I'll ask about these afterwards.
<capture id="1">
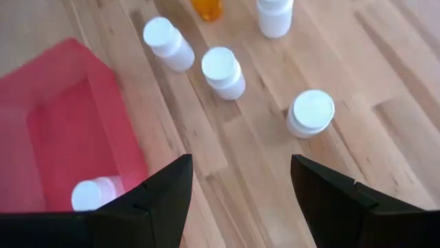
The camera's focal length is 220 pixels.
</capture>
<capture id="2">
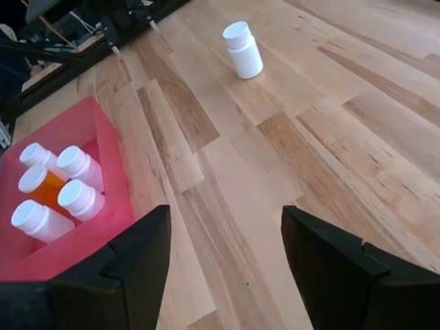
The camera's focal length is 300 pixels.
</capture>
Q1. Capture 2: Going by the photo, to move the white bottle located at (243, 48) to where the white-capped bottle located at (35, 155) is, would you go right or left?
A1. left

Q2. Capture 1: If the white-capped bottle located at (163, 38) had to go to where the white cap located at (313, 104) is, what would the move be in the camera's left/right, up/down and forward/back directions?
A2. right by 0.147 m, then down by 0.076 m, then back by 0.047 m

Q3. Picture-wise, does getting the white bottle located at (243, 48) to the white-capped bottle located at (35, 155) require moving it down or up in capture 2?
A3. down

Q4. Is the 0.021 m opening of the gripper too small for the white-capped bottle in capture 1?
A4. yep

